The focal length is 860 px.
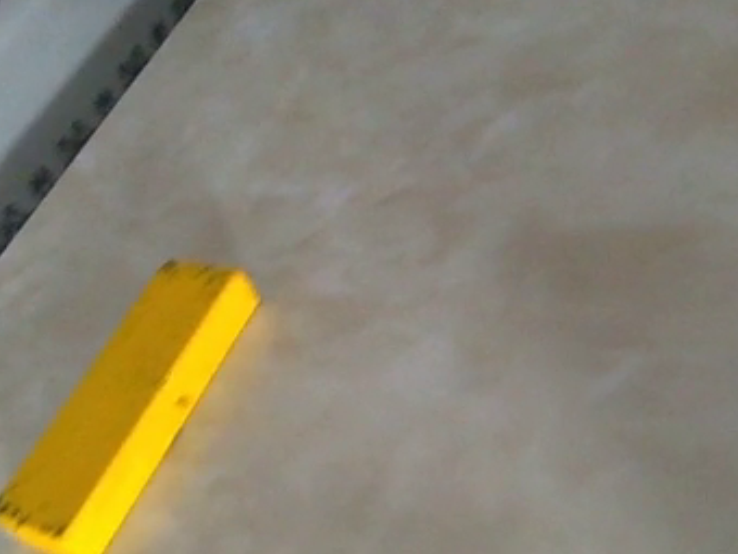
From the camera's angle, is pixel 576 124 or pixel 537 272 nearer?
pixel 537 272

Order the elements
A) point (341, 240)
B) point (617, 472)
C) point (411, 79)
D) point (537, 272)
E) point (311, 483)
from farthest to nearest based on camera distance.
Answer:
point (411, 79) > point (341, 240) > point (537, 272) > point (311, 483) > point (617, 472)

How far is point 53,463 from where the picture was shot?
0.219 meters

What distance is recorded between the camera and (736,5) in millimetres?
290

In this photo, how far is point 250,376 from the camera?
240mm

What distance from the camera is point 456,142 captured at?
0.933 feet

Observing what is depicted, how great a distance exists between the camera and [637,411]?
196 mm

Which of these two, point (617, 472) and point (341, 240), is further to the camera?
point (341, 240)

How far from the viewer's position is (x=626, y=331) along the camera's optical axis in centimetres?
21.3

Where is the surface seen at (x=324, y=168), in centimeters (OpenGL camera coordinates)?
(-1.5, 3.6, -29.6)

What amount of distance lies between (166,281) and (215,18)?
7.15 inches

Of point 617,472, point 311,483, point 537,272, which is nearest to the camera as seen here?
point 617,472

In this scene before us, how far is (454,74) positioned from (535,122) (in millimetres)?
44

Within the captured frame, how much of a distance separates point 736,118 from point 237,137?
17.1 centimetres

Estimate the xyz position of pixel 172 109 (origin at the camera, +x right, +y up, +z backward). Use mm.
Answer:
(-79, 66, -353)

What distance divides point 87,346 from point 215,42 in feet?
0.544

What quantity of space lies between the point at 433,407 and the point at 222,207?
0.121m

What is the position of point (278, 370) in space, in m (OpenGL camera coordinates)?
(-0.025, -0.026, -0.239)

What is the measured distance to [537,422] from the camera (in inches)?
7.95

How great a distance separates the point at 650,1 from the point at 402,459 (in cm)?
19.2

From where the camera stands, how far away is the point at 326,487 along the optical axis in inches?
8.15

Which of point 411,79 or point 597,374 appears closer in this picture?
point 597,374

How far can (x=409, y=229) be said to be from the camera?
0.861ft
